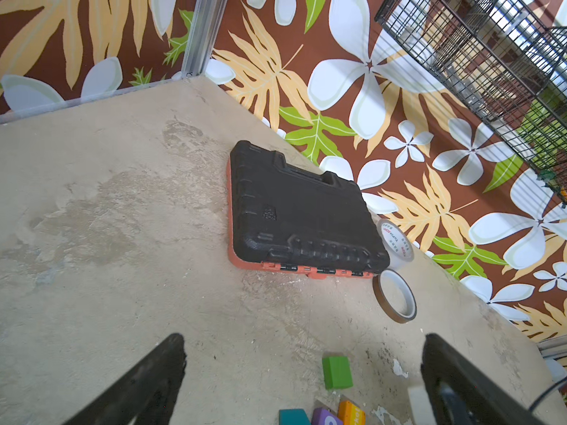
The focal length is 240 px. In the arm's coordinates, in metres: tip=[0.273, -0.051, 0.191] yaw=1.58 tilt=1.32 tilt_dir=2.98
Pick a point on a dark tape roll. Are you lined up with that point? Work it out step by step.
Dark tape roll: at (402, 318)
Where the gripper would land, going straight down: (181, 422)
Offset right in the picture ≈ 0.305 m
Offset up in the picture ≈ 0.143 m
Picture right, in the arm's axes = (cos(yaw), sin(yaw)) = (cos(1.58), sin(1.58)) = (-0.009, 1.000)
Picture up, in the arm's axes = (-sin(yaw), cos(yaw)) = (-1.000, -0.009)
Move = offset right · picture right + offset up · picture up = 0.305 · (-0.009, 1.000) + 0.143 · (-1.000, -0.009) = (-0.146, 0.304) m
New position = tip + move = (0.273, -0.051) + (-0.146, 0.304) = (0.127, 0.253) m
Distance to move = √((-0.146)² + 0.304²) = 0.337 m
Lined up (within 0.02 m)? 0.337 ≥ 0.02, so no
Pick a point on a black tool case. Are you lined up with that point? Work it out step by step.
Black tool case: at (301, 226)
Where the gripper would land, going straight down: (181, 422)
Offset right in the picture ≈ 0.078 m
Offset up in the picture ≈ 0.195 m
Picture right, in the arm's axes = (cos(yaw), sin(yaw)) = (cos(1.58), sin(1.58)) = (-0.009, 1.000)
Picture up, in the arm's axes = (-sin(yaw), cos(yaw)) = (-1.000, -0.009)
Move = offset right · picture right + offset up · picture up = 0.078 · (-0.009, 1.000) + 0.195 · (-1.000, -0.009) = (-0.196, 0.076) m
New position = tip + move = (0.273, -0.051) + (-0.196, 0.076) = (0.077, 0.025) m
Distance to move = √((-0.196)² + 0.076²) = 0.210 m
Lined up (within 0.02 m)? 0.210 ≥ 0.02, so no
